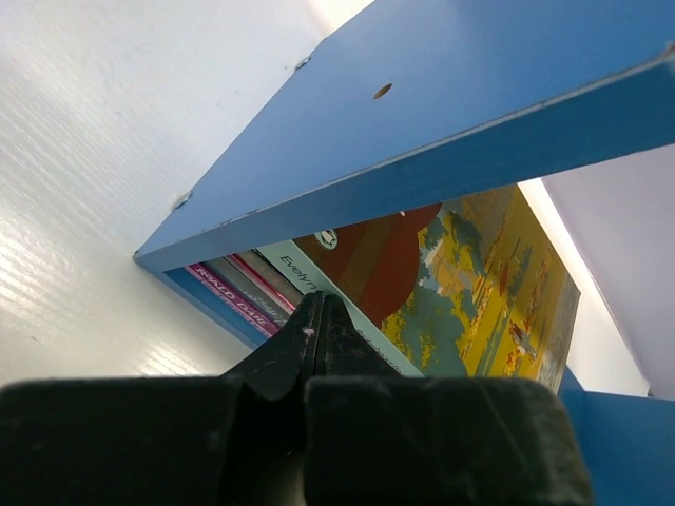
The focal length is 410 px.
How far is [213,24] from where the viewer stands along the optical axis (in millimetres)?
230

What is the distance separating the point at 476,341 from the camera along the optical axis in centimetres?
19.4

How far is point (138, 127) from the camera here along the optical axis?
0.642ft

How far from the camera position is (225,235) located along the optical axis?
127 mm

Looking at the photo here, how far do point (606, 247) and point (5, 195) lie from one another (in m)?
0.65

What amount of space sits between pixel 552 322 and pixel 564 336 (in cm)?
1.9

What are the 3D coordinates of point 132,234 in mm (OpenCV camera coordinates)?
(-95, -11, 188)

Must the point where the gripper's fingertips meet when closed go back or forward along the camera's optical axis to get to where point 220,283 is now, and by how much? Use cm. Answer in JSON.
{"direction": "forward", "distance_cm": 3.4}

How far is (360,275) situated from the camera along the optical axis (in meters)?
0.15

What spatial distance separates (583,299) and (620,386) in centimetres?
19.3

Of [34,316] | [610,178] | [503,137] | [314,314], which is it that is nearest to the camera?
[503,137]

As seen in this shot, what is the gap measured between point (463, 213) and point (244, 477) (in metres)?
0.17

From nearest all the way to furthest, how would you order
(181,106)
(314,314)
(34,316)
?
(314,314), (34,316), (181,106)

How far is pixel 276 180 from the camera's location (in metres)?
0.11

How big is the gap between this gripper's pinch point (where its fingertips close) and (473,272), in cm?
8.4

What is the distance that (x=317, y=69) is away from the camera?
0.677 ft

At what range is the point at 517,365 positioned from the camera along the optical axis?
215mm

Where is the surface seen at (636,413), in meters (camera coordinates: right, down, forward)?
(0.321, 0.168, 0.442)

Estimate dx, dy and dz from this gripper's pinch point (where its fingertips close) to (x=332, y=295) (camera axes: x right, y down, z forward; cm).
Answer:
(0.3, -0.4, -0.8)

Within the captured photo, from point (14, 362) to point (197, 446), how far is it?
16.8 cm

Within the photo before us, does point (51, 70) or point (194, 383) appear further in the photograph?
point (51, 70)

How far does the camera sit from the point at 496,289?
0.681 feet

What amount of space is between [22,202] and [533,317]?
24.9 cm

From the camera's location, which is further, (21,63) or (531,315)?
(531,315)

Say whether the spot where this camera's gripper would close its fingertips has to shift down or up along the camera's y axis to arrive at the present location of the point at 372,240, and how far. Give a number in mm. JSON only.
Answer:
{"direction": "up", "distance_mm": 23}

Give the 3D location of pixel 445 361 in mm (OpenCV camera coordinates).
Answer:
(46, 44, 179)
